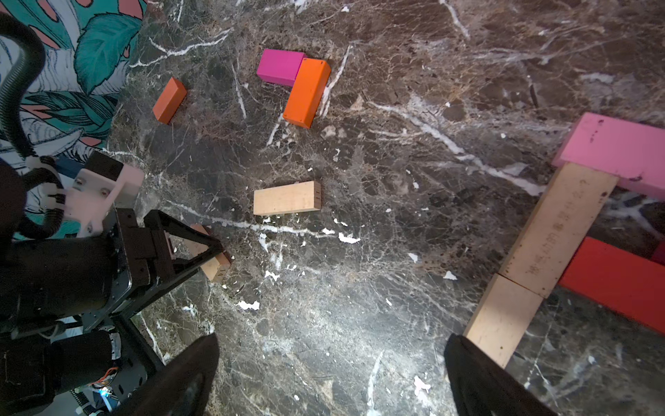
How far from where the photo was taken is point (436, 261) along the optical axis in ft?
0.590

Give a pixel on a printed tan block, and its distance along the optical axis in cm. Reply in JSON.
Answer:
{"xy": [558, 231], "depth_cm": 13.9}

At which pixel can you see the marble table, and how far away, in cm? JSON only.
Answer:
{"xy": [359, 324], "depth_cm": 20.1}

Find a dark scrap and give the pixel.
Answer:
[661, 252]

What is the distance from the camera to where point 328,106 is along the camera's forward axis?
23.9 cm

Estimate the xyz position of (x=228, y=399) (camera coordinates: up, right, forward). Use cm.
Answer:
(-19.0, -11.0, 25.6)

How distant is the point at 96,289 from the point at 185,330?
0.488 feet

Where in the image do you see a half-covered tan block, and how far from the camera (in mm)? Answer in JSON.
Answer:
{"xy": [216, 270], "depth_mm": 265}

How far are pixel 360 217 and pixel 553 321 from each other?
0.472ft

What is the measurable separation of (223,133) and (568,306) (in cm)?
36.4

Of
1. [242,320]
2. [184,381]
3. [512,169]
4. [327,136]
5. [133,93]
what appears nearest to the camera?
[184,381]

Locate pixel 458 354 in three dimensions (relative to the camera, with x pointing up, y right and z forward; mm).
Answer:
(-48, 48, 86)

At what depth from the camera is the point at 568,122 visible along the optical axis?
0.154 metres

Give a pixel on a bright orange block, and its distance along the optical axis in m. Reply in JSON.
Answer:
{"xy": [307, 91], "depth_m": 0.235}

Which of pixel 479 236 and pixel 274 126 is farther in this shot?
pixel 274 126

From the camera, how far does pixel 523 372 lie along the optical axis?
0.150 metres

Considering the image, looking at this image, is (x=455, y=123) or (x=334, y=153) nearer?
(x=455, y=123)

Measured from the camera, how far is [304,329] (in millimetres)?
224

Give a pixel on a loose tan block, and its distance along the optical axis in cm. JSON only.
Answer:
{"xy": [287, 198], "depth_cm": 23.2}

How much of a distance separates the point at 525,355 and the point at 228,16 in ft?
1.558

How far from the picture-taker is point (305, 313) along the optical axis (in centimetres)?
22.5

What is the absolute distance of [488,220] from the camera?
16.8 cm

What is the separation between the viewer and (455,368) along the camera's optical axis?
3.45 inches
